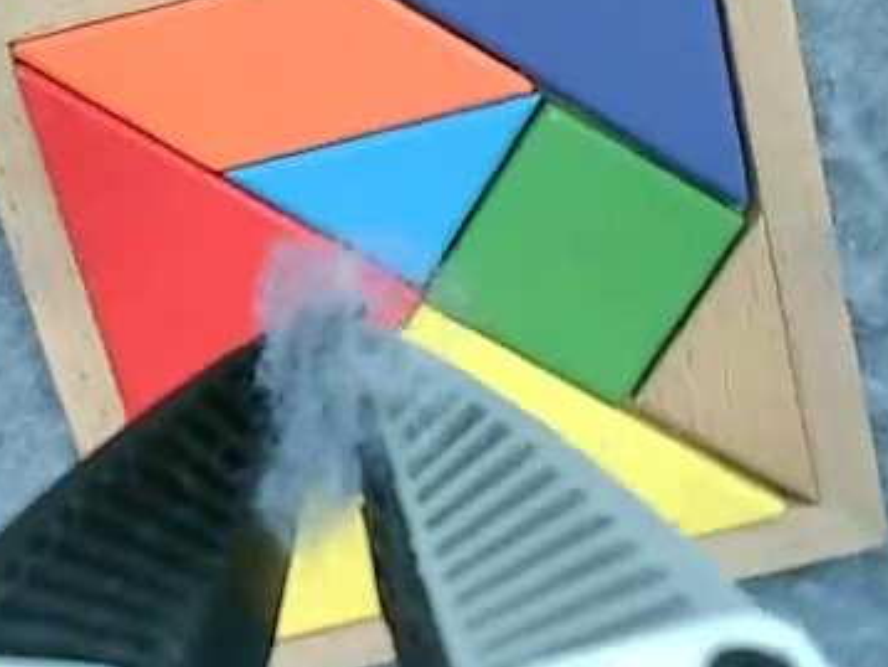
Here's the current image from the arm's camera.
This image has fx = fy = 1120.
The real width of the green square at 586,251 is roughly 3 centimetres.
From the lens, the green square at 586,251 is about 16 centimetres away.
